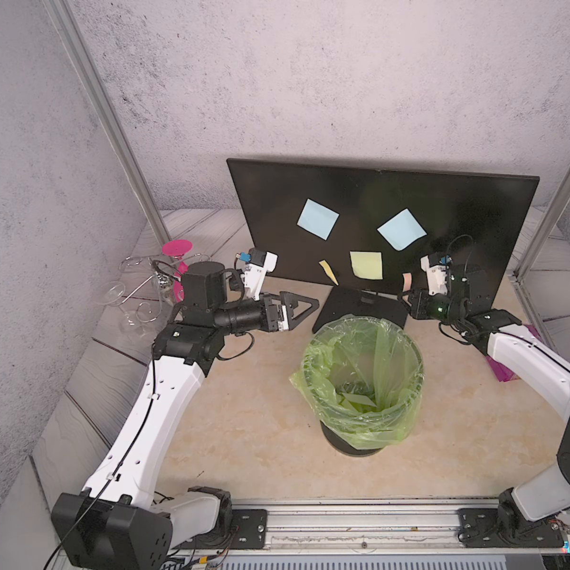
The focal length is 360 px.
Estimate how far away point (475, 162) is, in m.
0.97
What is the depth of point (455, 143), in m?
0.93
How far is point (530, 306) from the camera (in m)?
1.20
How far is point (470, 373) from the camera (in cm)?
97.7
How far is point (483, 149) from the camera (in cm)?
94.3
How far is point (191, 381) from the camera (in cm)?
48.4
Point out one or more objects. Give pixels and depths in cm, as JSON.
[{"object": "small yellow folded sticky note", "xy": [325, 266], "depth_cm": 92.1}, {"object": "green plastic bin liner", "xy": [363, 376], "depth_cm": 87.5}, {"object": "black monitor stand base", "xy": [343, 301], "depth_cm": 114.1}, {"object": "black mesh trash bin", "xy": [362, 452], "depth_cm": 84.8}, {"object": "clear wine glass", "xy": [146, 311], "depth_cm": 77.9}]
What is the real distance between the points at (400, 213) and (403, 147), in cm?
30.3
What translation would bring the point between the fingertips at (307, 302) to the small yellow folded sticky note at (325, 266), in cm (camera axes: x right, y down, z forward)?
3.1, -9.1, 23.3
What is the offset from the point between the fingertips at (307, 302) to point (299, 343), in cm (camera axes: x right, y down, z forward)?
-1.8, 8.3, 4.6
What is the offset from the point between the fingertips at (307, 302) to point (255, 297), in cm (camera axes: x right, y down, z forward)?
-8.3, -1.0, -7.2
